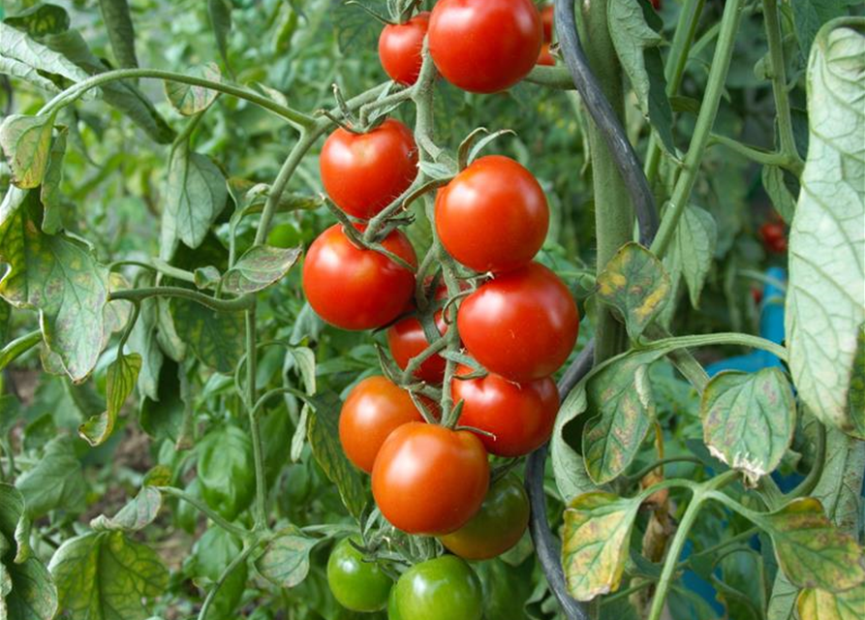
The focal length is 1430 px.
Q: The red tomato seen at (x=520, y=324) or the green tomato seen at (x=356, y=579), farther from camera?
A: the green tomato
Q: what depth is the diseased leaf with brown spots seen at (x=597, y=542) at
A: 0.470 m
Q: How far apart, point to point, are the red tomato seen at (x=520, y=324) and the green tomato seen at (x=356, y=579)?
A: 0.150 m
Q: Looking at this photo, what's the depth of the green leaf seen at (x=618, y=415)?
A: 0.491 m
